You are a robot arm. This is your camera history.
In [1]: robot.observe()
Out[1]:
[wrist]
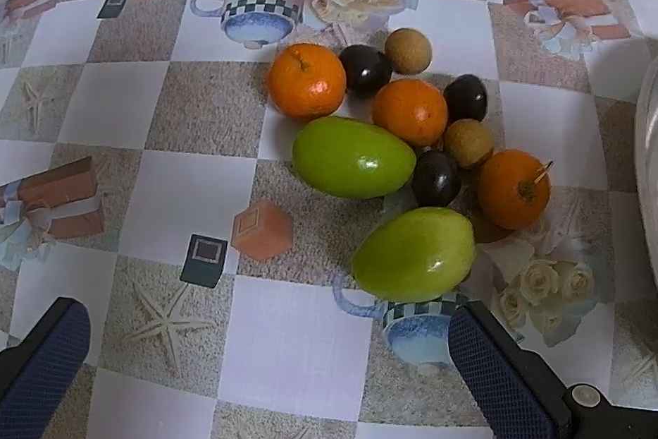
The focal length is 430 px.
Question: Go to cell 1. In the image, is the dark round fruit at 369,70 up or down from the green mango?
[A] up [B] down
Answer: A

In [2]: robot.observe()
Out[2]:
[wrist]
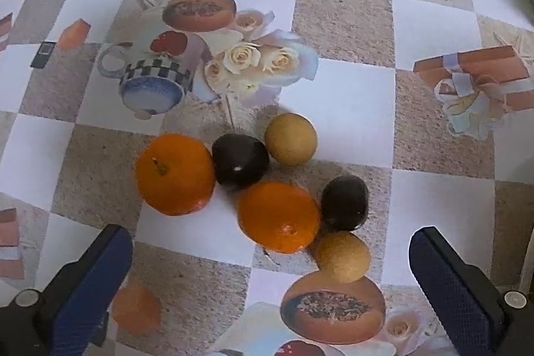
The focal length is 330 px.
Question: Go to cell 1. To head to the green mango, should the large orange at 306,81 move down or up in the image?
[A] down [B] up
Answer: A

